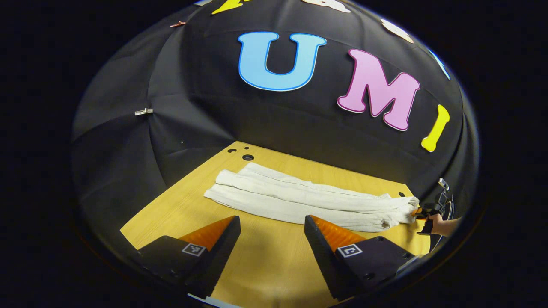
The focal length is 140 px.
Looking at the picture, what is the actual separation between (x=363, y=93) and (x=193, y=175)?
27.71 inches

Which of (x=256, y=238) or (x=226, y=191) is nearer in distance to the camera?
(x=256, y=238)

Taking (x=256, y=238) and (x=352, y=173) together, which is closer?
(x=256, y=238)

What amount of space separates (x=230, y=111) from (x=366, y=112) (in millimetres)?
573

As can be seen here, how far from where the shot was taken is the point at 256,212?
0.34 metres

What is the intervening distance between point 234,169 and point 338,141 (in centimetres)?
44.3

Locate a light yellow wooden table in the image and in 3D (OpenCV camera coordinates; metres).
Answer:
(265,256), at (-0.018, 0.244, 0.224)

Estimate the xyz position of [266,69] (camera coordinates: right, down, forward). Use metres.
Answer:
(-0.025, -0.368, 0.401)

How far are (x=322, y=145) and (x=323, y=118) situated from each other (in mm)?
144

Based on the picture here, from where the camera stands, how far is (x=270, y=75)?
1.368 ft

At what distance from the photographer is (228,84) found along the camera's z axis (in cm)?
47.0

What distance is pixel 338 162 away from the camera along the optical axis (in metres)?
0.61

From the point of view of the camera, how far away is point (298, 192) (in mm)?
426

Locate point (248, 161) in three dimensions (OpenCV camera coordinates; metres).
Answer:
(-0.105, 0.019, 0.560)

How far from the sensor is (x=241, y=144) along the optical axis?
695 millimetres

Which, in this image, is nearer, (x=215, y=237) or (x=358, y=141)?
(x=215, y=237)

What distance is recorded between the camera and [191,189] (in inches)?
14.34

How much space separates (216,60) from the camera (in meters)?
0.40
